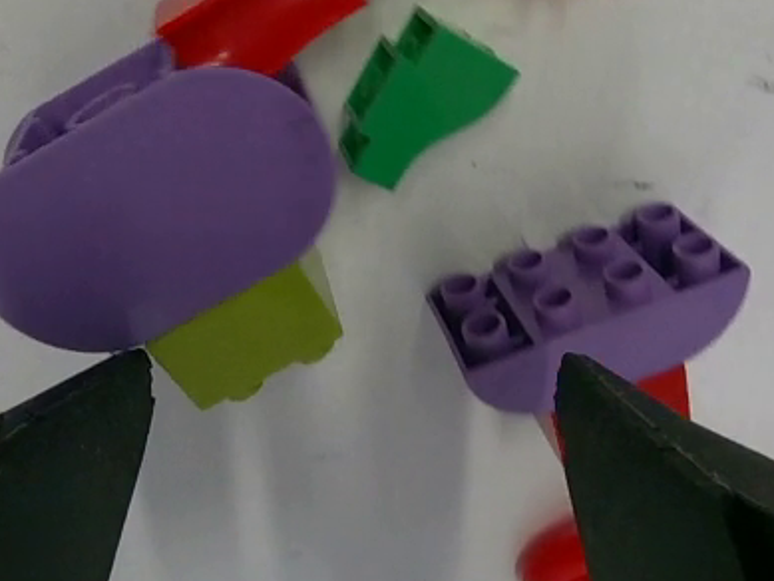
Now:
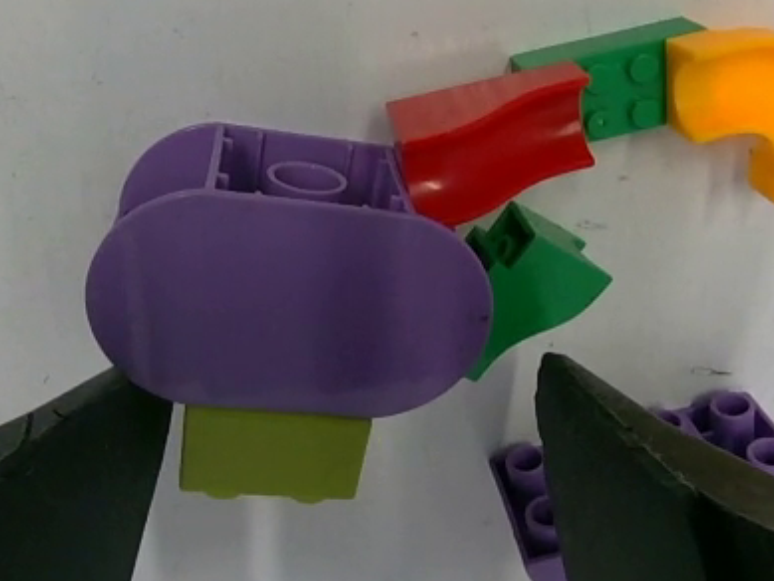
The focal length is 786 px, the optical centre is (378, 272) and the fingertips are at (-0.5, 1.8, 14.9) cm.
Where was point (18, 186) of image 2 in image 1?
out of view
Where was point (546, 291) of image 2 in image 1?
[450, 87]
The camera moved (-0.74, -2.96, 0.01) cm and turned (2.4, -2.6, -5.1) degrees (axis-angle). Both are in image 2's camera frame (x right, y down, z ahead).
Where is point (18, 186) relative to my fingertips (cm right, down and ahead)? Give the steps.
Match in image 1: out of view, so can't triangulate
Depth by eye ~ 13.8 cm
Right of the camera = (x - centre x) * depth / focal length = (18 - 378) * 13.8 / 786 = -6.3 cm
Down from the camera = (y - centre y) * depth / focal length = (186 - 272) * 13.8 / 786 = -1.5 cm
From the fingertips = (right, down, depth) - fingertips = (-6.3, -1.5, 13.8) - (-0.5, 1.8, 14.9) = (-5.8, -3.3, -1.1) cm
Would closing now pinch that exact spot? no
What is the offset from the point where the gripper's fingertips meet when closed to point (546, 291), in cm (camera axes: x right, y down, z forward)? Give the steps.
Match in image 1: (450, 87)
Lens distortion: small
With the camera's turn undone = (450, 87) rotated by (-2.4, 2.6, 5.1) degrees = (500, 129)
Parallax in y = 129 - 291 = -162 px
Pixels from centre = 129 - 272 = -143 px
Depth = (focal length * move down - pixels from centre * move ahead) / parallax = (786 * (-2.96) - (-143) * 0.01) / (-162) = (-2326.56 - (-1.43)) / (-162) = -2325.13 / (-162) = 14.4 cm
Right of the camera = (x - centre x) * depth / focal length = (546 - 378) * 14.4 / 786 = 3.1 cm
Down from the camera = (y - centre y) * depth / focal length = (291 - 272) * 14.4 / 786 = 0.3 cm
From the fingertips = (right, down, depth) - fingertips = (3.1, 0.3, 14.4) - (-0.5, 1.8, 14.9) = (3.6, -1.5, -0.5) cm
Would closing now pinch that exact spot? maybe
